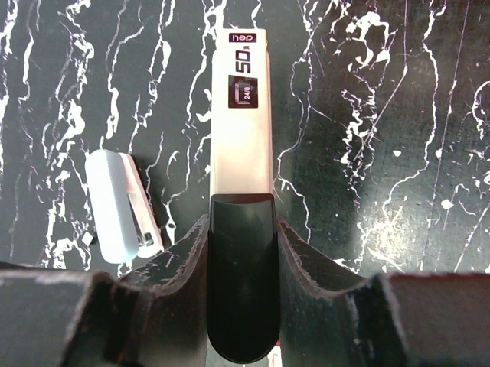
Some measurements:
I need the width of the stapler at column 128, row 232.
49 mm, roughly.
What's the span of the stapler at column 128, row 232 along its longest direction?
Estimated 102 mm.
